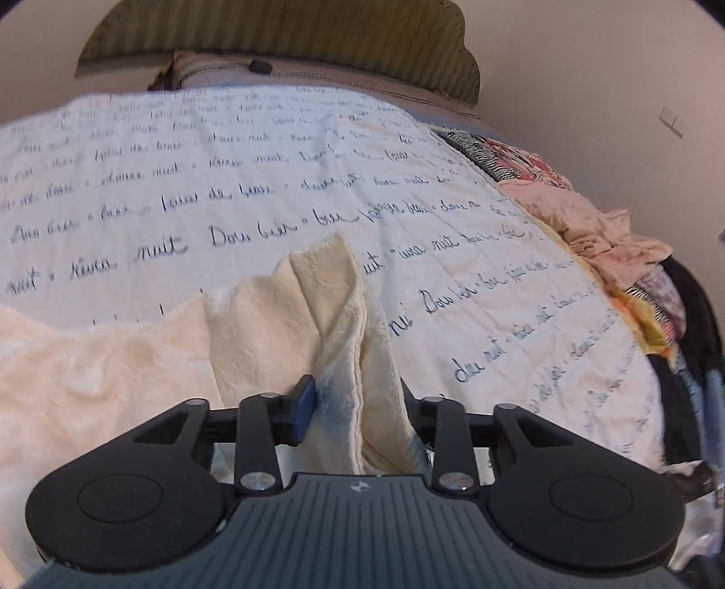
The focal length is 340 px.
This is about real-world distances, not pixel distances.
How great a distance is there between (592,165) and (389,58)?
1189 millimetres

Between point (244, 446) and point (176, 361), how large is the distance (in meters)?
0.120

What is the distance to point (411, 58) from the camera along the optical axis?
1397 mm

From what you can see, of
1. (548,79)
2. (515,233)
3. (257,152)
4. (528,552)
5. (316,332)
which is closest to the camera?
(528,552)

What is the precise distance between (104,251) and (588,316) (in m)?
0.574

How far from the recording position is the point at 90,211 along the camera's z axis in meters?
0.230

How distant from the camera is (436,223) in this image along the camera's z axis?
399 millimetres

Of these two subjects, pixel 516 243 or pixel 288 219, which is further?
pixel 516 243

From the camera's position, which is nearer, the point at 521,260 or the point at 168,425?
the point at 168,425

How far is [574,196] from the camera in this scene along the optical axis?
955mm

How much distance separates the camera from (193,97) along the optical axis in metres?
0.463

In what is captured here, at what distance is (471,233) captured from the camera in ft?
1.372

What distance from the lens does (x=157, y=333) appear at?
0.174 meters

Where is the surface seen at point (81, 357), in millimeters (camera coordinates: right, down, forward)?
(-168, 32, 152)

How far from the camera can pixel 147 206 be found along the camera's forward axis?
0.844 ft

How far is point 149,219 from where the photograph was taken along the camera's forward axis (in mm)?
249

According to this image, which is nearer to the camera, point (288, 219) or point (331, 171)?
point (288, 219)

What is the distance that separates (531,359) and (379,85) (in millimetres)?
1393

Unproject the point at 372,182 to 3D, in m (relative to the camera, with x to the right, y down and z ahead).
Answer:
(0.018, -0.155, 0.410)

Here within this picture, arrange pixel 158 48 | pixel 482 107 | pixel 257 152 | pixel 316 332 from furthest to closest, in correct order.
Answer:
pixel 482 107 > pixel 158 48 > pixel 257 152 > pixel 316 332

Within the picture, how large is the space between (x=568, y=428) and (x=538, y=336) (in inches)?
4.33

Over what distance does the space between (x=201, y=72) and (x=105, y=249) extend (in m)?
0.868

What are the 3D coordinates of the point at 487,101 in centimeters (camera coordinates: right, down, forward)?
(86.0, -136.2, 184.8)
